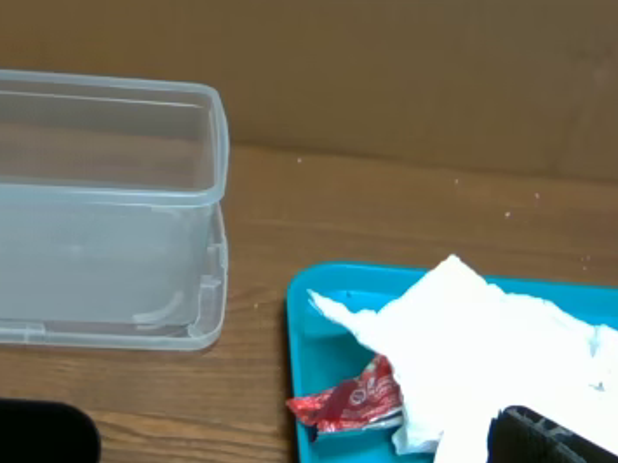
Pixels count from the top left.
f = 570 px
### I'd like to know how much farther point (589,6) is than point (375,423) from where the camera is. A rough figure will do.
~28cm

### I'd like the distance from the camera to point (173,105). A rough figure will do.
~42cm

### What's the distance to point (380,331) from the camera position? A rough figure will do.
~35cm

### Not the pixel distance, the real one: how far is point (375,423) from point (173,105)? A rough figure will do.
~27cm

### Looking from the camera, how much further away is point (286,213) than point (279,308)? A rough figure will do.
~12cm

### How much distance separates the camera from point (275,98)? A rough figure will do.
~60cm

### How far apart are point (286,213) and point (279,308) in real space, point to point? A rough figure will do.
~13cm

